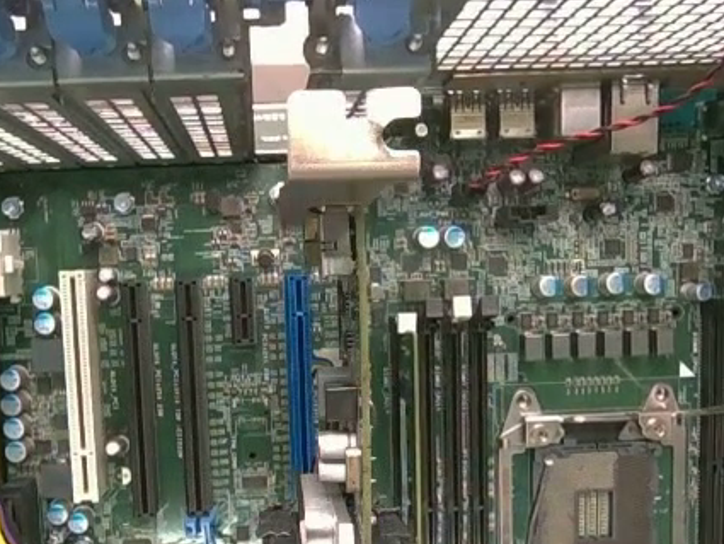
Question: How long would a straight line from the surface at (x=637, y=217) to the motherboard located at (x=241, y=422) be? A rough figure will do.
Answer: I get 17 centimetres.

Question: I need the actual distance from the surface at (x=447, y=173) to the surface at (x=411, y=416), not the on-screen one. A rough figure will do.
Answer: approx 9 centimetres

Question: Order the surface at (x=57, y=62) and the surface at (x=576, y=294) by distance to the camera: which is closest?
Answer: The surface at (x=57, y=62) is in front.

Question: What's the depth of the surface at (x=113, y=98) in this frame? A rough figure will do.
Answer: Somewhere near 16 centimetres.

